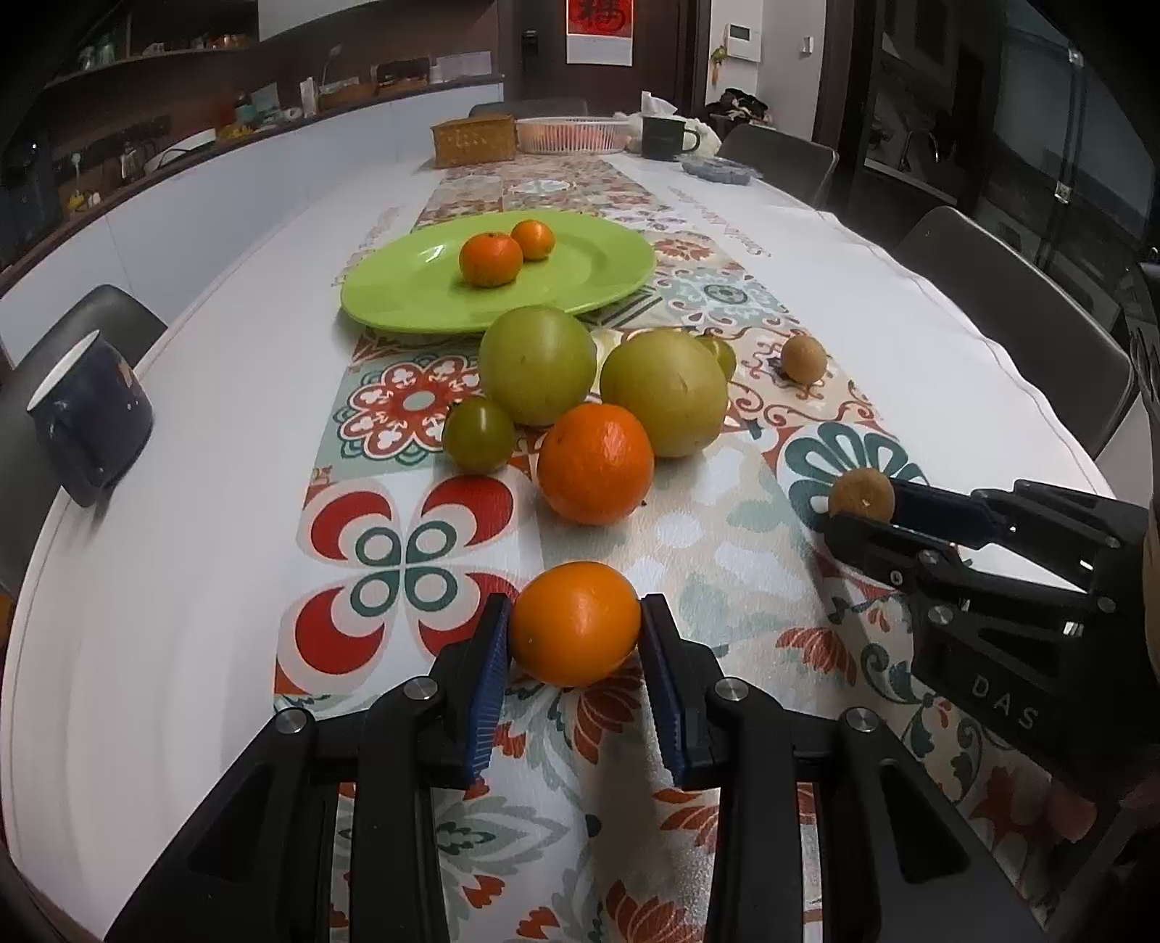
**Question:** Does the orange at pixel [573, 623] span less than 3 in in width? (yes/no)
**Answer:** yes

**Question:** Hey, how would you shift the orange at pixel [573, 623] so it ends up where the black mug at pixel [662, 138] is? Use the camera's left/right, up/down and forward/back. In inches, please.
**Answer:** right by 6.7, up by 28.3, forward by 21.8

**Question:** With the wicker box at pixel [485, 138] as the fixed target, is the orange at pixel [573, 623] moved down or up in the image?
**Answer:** up

